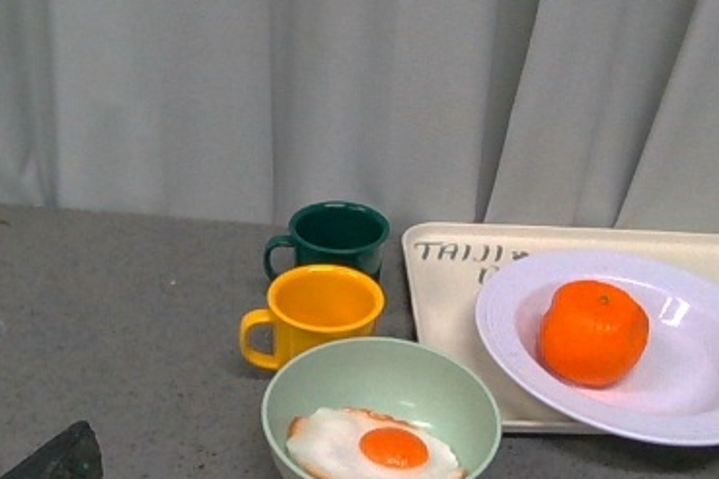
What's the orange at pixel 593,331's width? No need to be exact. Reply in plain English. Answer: Maybe 7 cm.
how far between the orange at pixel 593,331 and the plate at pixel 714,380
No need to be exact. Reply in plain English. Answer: It's about 12 cm.
